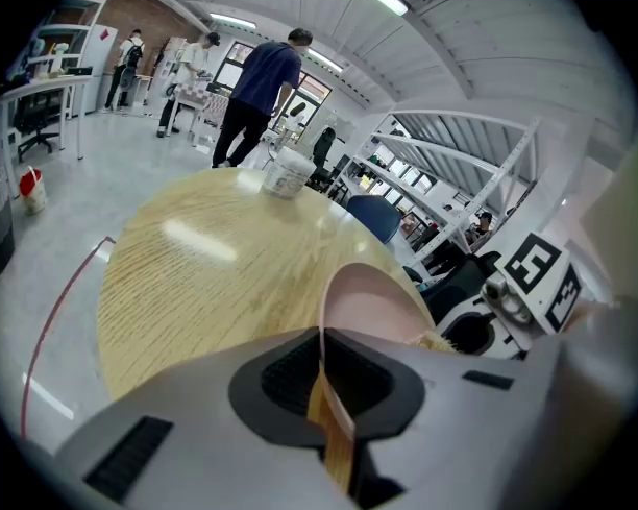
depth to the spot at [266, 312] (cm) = 12.8
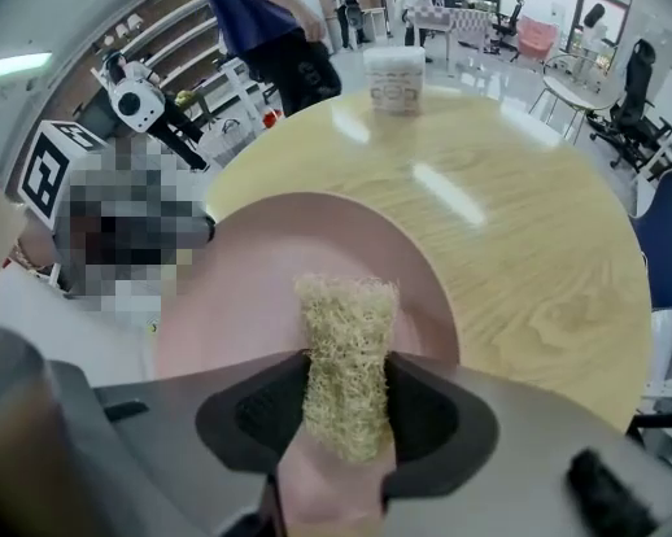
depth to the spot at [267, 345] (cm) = 15.2
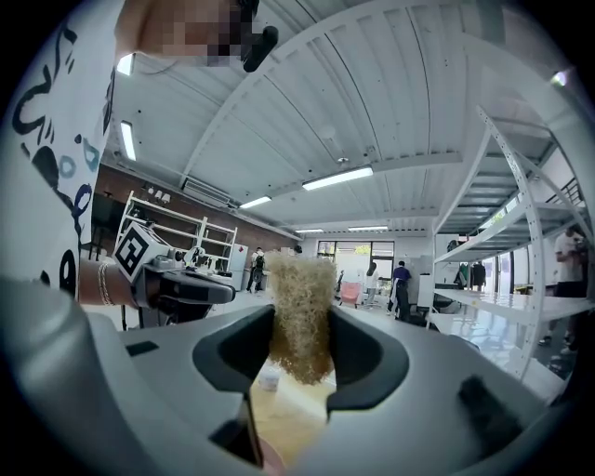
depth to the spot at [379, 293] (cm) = 422.2
